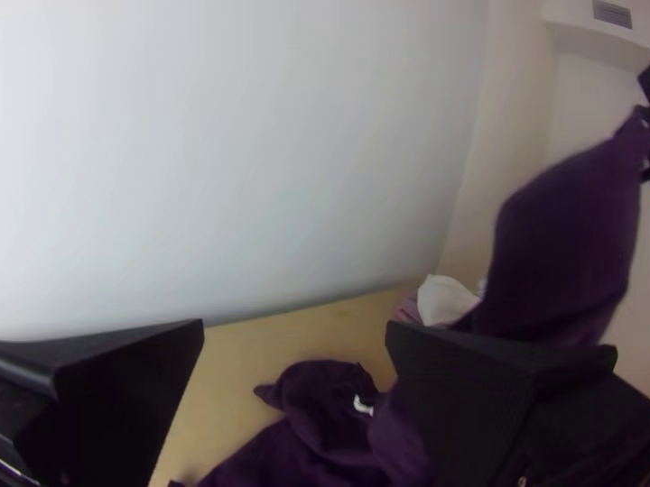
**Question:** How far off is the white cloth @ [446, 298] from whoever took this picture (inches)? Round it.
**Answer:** 26

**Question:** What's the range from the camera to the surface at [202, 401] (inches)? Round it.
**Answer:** 15

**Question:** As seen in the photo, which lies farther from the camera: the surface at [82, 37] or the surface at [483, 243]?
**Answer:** surface at [483, 243]

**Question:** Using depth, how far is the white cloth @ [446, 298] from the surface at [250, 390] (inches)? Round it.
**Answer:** 18

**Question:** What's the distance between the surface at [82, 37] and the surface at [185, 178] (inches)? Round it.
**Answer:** 13

